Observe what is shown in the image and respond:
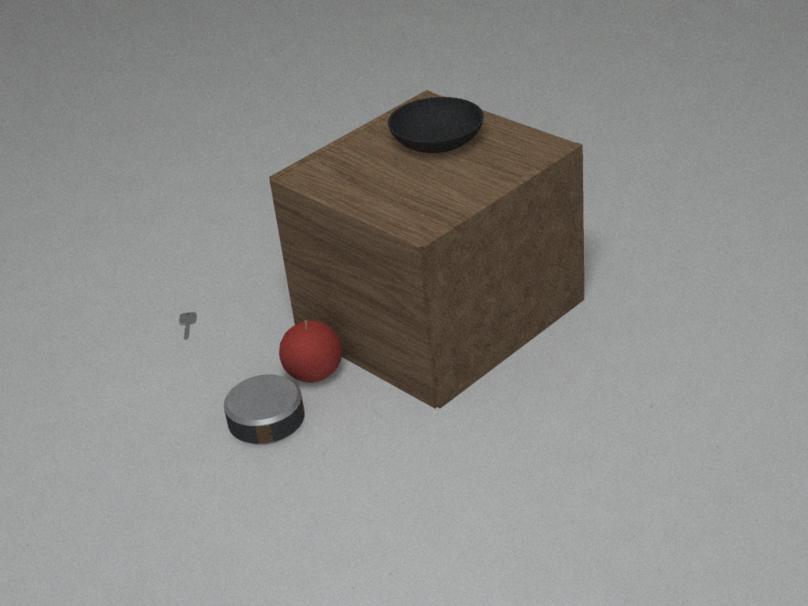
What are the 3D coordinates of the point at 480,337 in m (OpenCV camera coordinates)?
(0.085, 0.038, 1.410)

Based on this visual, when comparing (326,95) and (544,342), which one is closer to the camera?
(544,342)

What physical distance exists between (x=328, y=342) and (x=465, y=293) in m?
0.17

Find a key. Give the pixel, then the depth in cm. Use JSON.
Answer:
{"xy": [187, 321], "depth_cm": 157.3}

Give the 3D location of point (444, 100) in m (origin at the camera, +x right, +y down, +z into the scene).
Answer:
(0.047, -0.233, 1.479)

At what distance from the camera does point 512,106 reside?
6.450 ft

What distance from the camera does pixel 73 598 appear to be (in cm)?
122.5

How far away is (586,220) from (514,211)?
1.106 ft

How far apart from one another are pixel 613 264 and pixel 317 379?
1.354 feet

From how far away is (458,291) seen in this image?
1348mm

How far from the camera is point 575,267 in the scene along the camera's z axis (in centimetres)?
150.1

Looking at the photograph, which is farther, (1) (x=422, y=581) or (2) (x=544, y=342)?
(2) (x=544, y=342)

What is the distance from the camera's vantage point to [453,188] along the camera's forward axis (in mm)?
1369

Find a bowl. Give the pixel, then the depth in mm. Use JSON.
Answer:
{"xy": [435, 124], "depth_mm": 1478}

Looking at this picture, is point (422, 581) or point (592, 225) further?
point (592, 225)

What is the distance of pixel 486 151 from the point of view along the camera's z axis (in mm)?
1428

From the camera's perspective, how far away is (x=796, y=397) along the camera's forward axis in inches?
53.75

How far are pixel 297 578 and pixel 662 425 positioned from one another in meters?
0.42

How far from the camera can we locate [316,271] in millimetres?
1441
